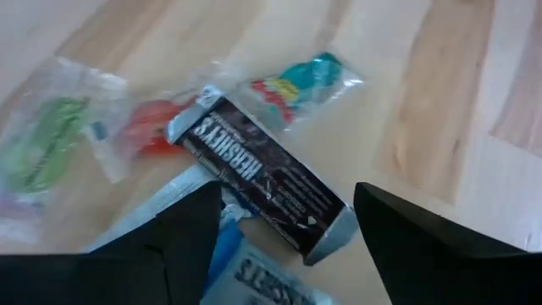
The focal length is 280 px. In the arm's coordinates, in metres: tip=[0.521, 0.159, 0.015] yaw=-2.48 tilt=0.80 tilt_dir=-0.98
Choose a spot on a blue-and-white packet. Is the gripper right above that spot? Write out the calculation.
Blue-and-white packet: pixel (253, 275)
Where the gripper would land: (296, 197)
Gap right in the picture ≈ -0.017 m
Gap up in the picture ≈ -0.028 m
Picture right, in the arm's axes = (cos(yaw), sin(yaw)) = (cos(-2.48), sin(-2.48)) = (-0.789, -0.614)
Picture up, in the arm's axes = (-sin(yaw), cos(yaw)) = (0.614, -0.789)
Move = gap right * picture right + gap up * picture up = -0.017 * (-0.789, -0.614) + (-0.028) * (0.614, -0.789) = (-0.004, 0.033) m
New position = tip + move = (0.521, 0.159) + (-0.004, 0.033) = (0.517, 0.192) m
Distance to move = sqrt((-0.004)^2 + 0.033^2) = 0.033 m
Lined up (within 0.02 m)? 0.033 >= 0.02, so no
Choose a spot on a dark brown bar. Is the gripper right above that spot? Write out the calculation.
Dark brown bar: pixel (263, 183)
Where the gripper would land: (296, 197)
Gap right in the picture ≈ -0.013 m
Gap up in the picture ≈ 0.004 m
Picture right, in the arm's axes = (cos(yaw), sin(yaw)) = (cos(-2.48), sin(-2.48)) = (-0.789, -0.614)
Picture up, in the arm's axes = (-sin(yaw), cos(yaw)) = (0.614, -0.789)
Move = gap right * picture right + gap up * picture up = -0.013 * (-0.789, -0.614) + 0.004 * (0.614, -0.789) = (0.013, 0.005) m
New position = tip + move = (0.521, 0.159) + (0.013, 0.005) = (0.534, 0.164) m
Distance to move = sqrt(0.013^2 + 0.005^2) = 0.014 m
Lined up (within 0.02 m)? 0.014 < 0.02, so yes
